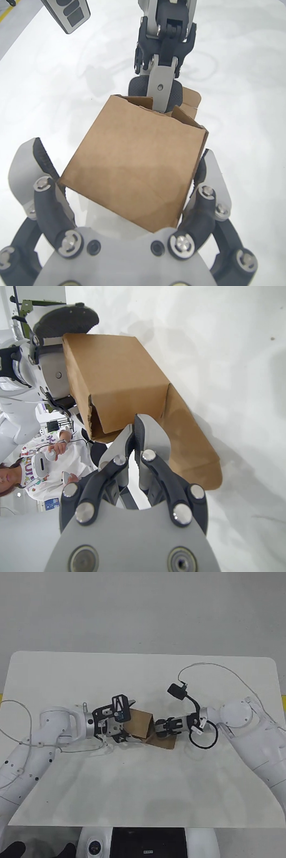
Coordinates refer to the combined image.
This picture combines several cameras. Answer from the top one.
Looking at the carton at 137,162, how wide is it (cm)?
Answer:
Looks like 8.0 cm.
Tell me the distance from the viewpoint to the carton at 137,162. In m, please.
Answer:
Roughly 0.101 m from the viewpoint.
